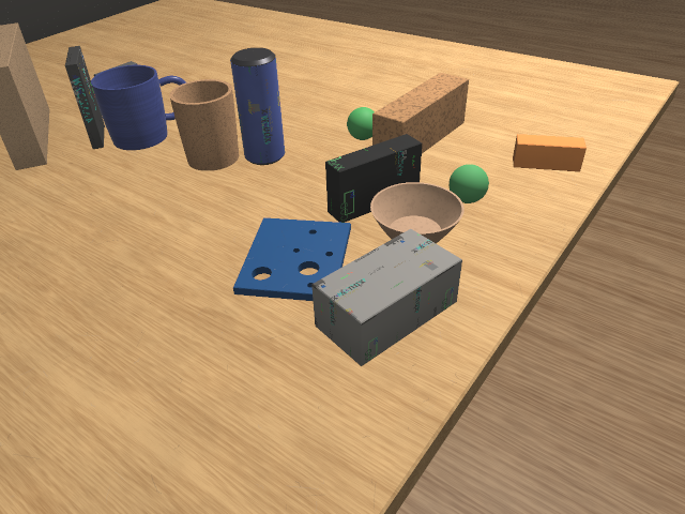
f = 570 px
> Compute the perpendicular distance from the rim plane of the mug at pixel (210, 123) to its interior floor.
Around 3.5 inches.
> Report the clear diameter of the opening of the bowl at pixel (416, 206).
Around 3.5 inches.
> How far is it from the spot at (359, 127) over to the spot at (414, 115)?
Around 3.5 inches.
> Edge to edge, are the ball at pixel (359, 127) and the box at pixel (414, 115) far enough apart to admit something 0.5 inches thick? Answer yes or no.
Yes.
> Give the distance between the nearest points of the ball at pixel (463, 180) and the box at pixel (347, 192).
Around 1.3 inches.
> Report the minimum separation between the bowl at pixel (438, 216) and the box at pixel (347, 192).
Around 0.4 inches.
